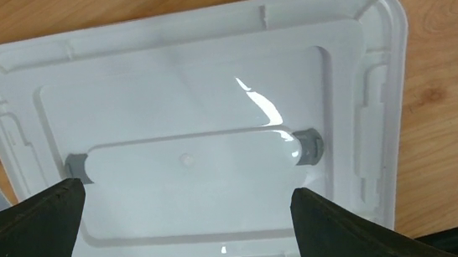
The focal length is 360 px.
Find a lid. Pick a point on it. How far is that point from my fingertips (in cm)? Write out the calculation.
Where the fingertips would meet: at (185, 189), depth: about 14.9 cm
Lid: at (206, 109), depth: about 26.3 cm
Ahead = object depth - fingertip depth = 26.3 - 14.9 = 11.4 cm
Right of the fingertips: about 1.5 cm
Down from the fingertips: about -4.4 cm
Distance = sqrt(ahead^2 + right^2 + down^2) = sqrt(11.4^2 + 1.5^2 + (-4.4)^2) = 12.3 cm
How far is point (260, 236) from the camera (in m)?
0.305
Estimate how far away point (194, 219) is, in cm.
30.7
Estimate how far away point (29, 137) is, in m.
0.288
